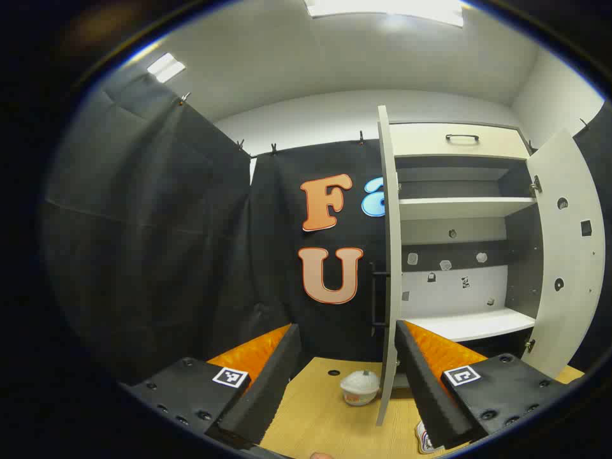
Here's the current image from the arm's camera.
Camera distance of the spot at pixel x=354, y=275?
90.0 cm

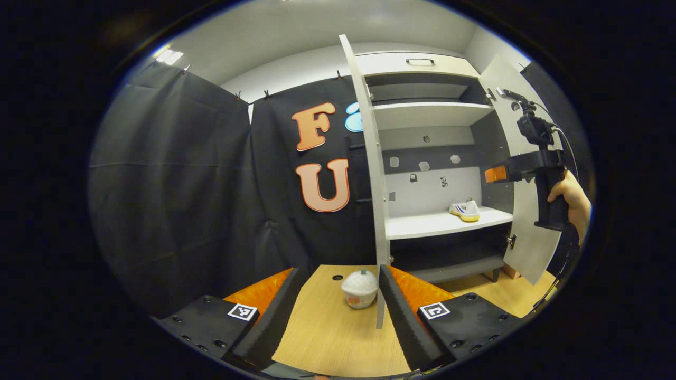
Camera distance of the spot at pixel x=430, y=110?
49.0 cm

